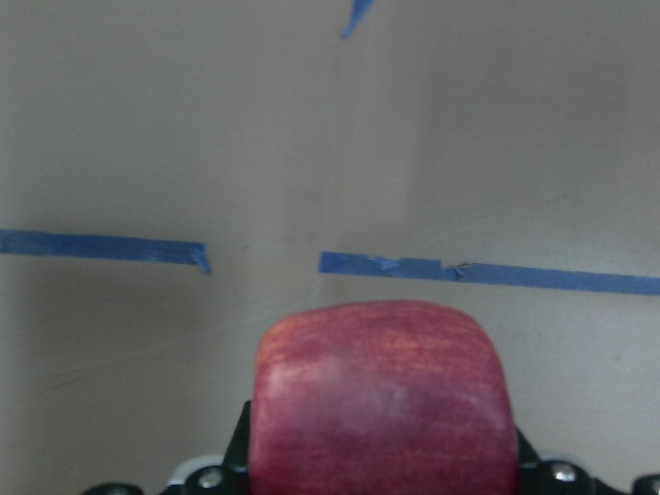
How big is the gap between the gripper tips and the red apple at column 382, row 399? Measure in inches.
1.4 in.
